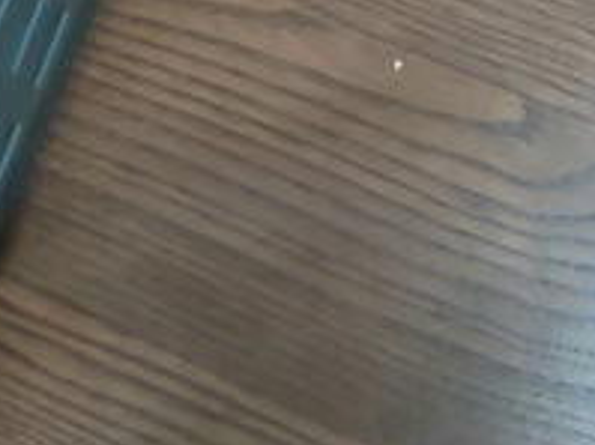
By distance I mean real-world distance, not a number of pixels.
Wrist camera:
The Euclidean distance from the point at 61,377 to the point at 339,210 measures 11 cm.
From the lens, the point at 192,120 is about 33 cm away.
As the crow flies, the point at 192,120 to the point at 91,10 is 5 cm.
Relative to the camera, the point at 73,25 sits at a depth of 30 cm.
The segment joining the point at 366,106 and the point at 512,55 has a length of 5 cm.
